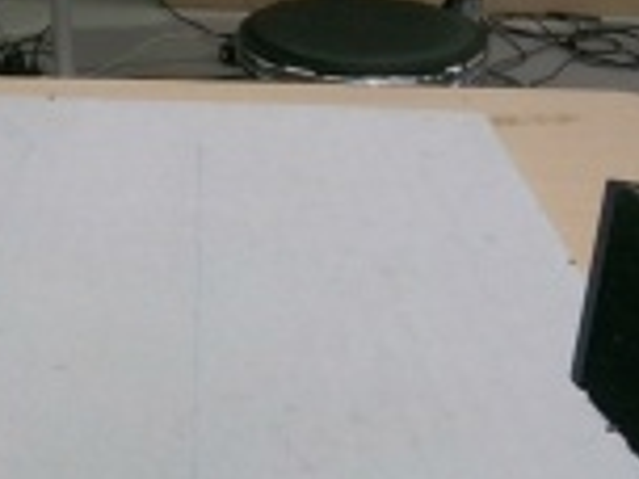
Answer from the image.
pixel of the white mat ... (149, 321)
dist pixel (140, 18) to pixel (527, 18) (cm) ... 114.7
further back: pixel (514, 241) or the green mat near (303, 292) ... not visible
